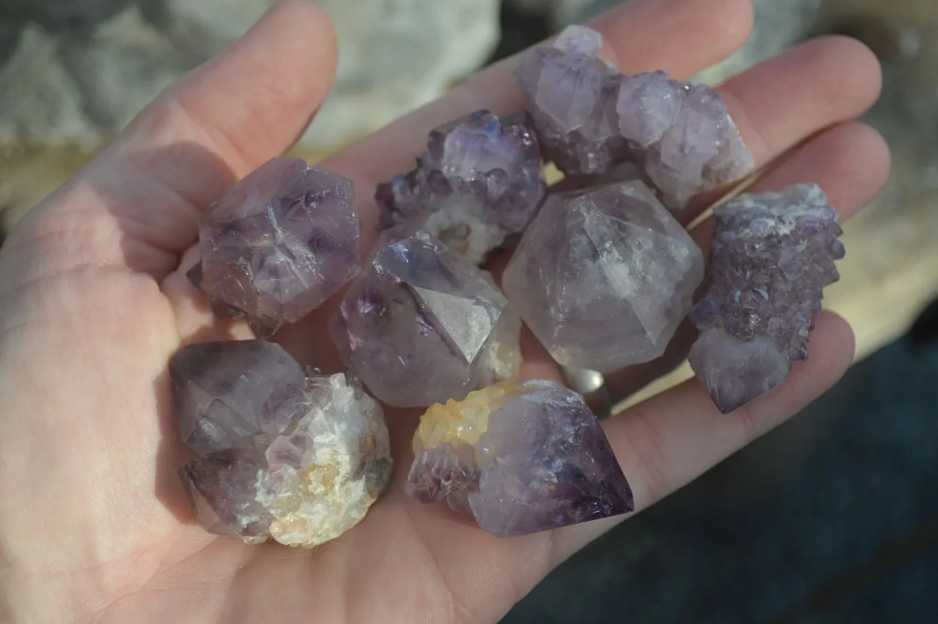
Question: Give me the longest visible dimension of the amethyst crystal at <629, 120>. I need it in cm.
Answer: 4.7 cm

